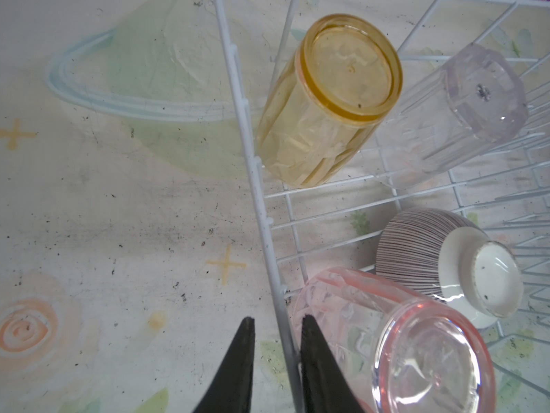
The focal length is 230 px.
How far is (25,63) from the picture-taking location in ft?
0.61

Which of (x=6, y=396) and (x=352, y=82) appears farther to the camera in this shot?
(x=6, y=396)

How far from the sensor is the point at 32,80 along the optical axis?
0.19 m

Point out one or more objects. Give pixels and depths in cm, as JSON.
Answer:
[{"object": "yellow tumbler", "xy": [325, 107], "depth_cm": 12.0}]

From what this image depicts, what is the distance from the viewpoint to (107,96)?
0.20 meters

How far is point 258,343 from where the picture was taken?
19.6 centimetres

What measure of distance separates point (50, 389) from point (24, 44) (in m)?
0.25

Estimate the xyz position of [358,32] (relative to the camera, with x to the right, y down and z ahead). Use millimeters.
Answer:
(48, -93, 129)

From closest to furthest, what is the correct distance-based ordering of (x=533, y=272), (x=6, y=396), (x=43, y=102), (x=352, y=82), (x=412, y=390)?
(x=412, y=390), (x=352, y=82), (x=6, y=396), (x=43, y=102), (x=533, y=272)

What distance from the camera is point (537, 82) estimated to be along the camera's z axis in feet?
1.20

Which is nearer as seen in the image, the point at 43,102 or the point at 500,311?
the point at 500,311

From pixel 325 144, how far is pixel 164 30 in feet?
0.66

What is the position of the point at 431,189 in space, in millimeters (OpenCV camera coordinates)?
(183, -19, 267)

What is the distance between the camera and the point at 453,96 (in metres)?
0.15

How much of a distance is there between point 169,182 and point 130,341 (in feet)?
0.38

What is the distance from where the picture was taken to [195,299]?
0.623 feet

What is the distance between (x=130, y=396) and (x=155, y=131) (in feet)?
0.62

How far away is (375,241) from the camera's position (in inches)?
9.44
